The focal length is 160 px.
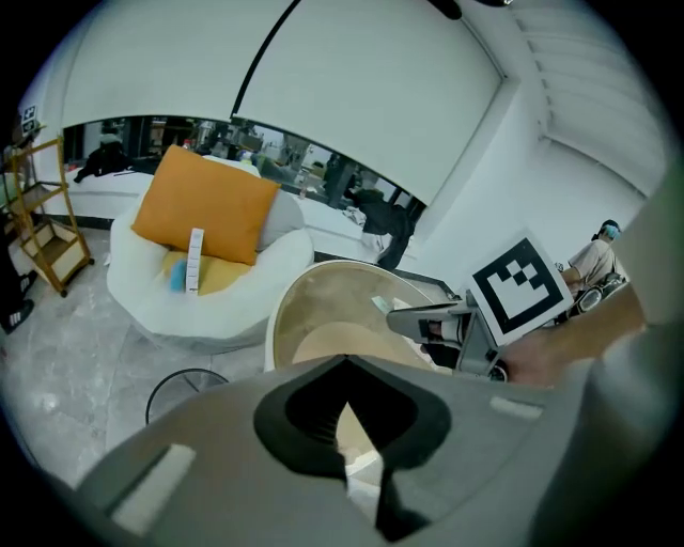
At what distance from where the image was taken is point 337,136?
845 millimetres

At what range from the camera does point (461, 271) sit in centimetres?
191.9

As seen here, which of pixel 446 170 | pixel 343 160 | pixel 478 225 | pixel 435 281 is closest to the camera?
pixel 343 160

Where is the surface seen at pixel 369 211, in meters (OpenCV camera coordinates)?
(0.196, -0.481, 1.162)

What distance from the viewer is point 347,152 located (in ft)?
3.066

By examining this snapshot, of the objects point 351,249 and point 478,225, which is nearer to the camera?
point 351,249

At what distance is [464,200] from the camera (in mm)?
1216

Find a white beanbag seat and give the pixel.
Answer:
[151,306]

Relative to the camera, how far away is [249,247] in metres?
0.593

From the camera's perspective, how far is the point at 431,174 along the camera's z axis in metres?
1.184

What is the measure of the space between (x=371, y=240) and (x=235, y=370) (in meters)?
1.116

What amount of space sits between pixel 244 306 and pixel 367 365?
0.558m

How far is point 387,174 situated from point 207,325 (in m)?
1.406

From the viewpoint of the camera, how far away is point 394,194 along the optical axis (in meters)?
1.761

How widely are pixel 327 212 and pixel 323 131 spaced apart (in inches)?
21.45

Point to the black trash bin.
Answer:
[189,388]

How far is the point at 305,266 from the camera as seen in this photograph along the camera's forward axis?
67.5 centimetres

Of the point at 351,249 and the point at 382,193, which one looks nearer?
the point at 351,249

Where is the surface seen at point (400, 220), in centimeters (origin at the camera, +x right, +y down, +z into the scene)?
(44.6, -42.4, 118.9)
